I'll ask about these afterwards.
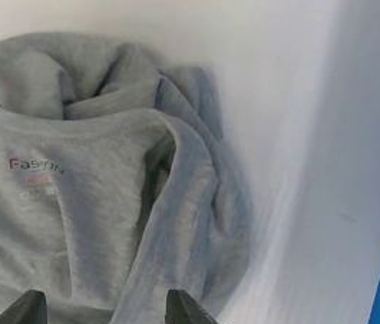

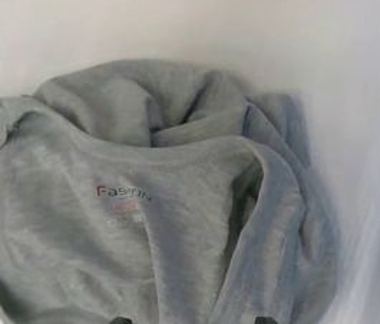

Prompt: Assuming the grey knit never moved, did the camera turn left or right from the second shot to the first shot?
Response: Right

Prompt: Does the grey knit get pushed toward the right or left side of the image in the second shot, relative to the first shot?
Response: Right

